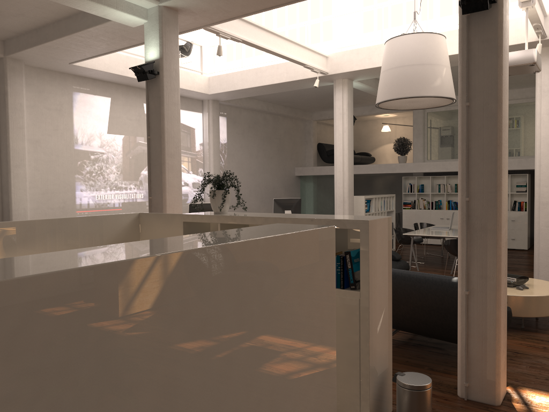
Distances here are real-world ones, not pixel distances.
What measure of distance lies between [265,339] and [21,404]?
58.4 inches

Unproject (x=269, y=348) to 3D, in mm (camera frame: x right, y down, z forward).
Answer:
(-28, 885, 2946)

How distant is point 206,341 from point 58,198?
33.2 ft

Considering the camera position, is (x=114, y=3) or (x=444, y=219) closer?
(x=114, y=3)

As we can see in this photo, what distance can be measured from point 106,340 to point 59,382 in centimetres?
24

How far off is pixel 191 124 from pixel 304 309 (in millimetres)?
12420

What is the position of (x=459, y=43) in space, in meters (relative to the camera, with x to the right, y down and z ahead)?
(1.87, -1.64, 4.82)

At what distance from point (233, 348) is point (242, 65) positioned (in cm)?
1192

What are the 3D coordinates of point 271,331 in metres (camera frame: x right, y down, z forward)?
(-0.02, 0.78, 2.96)

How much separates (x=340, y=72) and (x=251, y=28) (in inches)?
124

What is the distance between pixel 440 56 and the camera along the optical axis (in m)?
7.94

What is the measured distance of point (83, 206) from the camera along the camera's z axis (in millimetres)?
11899

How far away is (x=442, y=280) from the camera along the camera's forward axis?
5.59 metres

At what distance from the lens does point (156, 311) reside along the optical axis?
2195 millimetres

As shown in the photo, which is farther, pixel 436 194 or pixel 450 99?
pixel 436 194

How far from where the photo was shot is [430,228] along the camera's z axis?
13.7 meters

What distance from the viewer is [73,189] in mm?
11668

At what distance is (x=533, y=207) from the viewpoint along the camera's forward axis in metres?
16.7

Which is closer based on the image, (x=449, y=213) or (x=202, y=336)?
(x=202, y=336)

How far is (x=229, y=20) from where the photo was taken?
7905 millimetres

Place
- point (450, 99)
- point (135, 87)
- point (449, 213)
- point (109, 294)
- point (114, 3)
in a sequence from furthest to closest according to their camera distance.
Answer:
point (449, 213)
point (135, 87)
point (450, 99)
point (114, 3)
point (109, 294)

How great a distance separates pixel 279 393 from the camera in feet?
9.96

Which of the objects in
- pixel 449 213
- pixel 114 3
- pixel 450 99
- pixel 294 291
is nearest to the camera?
pixel 294 291
